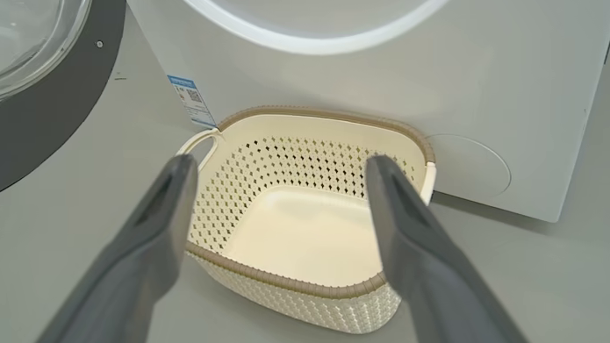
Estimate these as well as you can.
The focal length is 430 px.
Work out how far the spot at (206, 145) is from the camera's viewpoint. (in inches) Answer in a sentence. From the viewpoint of this photo, the spot at (206, 145) is 27.6 in away.
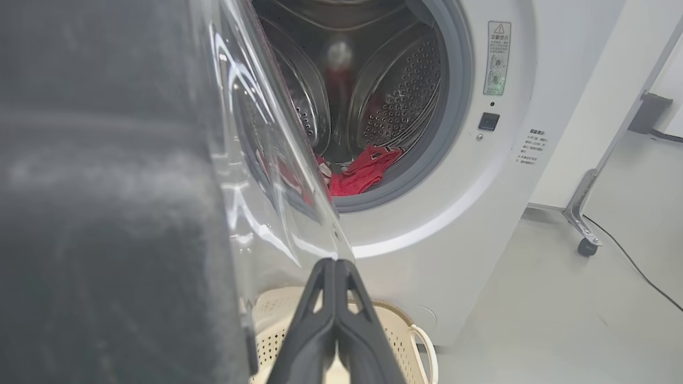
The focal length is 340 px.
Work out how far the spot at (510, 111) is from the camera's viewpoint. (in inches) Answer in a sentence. From the viewpoint of this photo, the spot at (510, 111) is 16.2 in away.
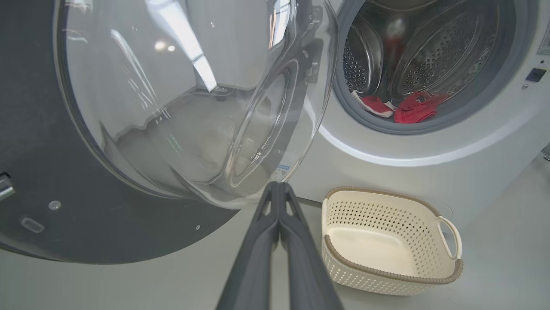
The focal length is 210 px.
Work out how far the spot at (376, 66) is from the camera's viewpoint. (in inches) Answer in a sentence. From the viewpoint of this photo, the spot at (376, 66) is 23.9 in away.
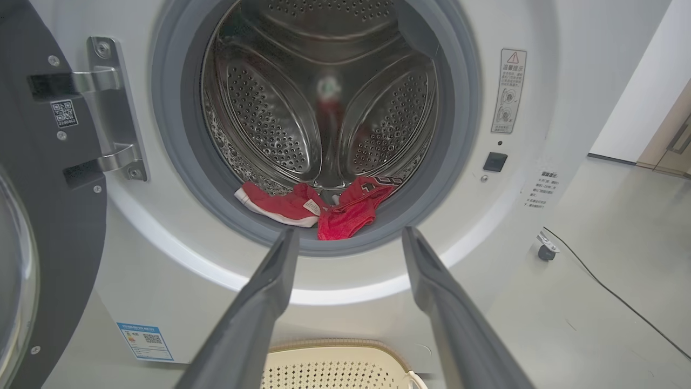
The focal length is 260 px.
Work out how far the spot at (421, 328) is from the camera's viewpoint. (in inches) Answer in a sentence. From the viewpoint of this photo, the spot at (421, 328) is 15.6 in away.
